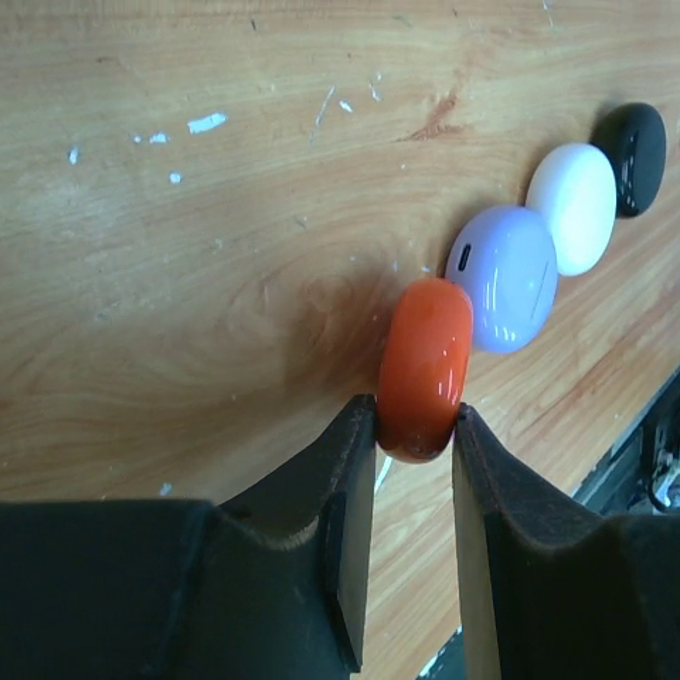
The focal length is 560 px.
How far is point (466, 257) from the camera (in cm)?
16.8
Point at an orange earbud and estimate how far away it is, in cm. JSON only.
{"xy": [427, 350], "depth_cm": 12.7}
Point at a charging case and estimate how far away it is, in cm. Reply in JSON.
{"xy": [502, 261], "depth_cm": 16.9}
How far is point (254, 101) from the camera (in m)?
0.118
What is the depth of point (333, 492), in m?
0.085
